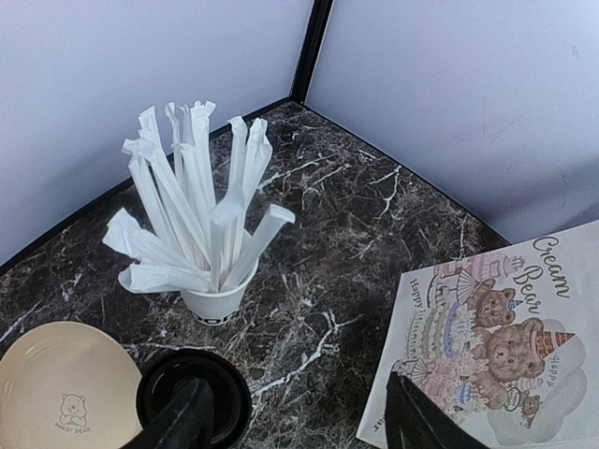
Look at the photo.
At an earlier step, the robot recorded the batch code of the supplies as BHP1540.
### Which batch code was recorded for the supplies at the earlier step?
The batch code recorded for the supplies was BHP1540.

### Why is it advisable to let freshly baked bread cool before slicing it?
Cooling allows the crumb to set, so that the bread slices cleanly rather than becoming gummy.

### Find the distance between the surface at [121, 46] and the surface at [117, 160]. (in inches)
about 7.2 inches

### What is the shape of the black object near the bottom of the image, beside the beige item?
Round

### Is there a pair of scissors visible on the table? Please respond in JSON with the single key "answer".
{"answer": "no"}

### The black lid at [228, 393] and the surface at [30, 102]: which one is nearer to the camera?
the black lid at [228, 393]

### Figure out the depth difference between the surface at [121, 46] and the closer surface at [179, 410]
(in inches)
about 10.5 inches

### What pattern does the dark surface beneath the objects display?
The dark surface displays a marble-like pattern with pale veins.

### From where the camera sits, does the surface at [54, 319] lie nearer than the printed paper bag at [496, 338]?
no

